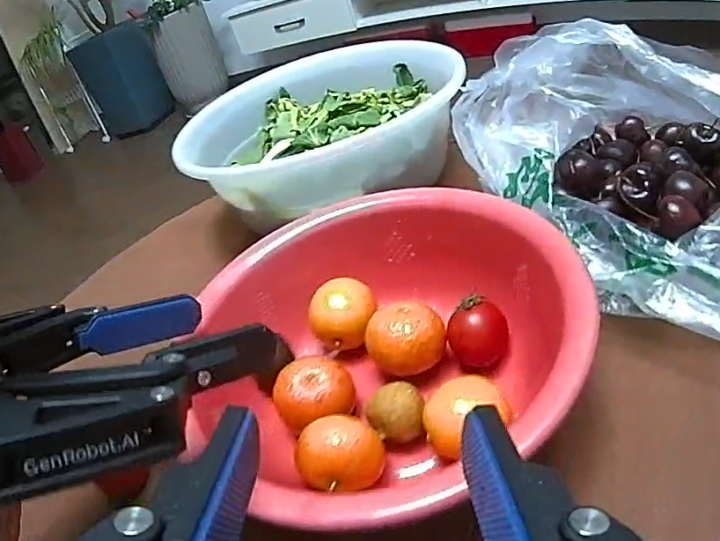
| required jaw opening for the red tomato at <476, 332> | 0.032 m |
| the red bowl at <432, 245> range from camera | 0.299 m |
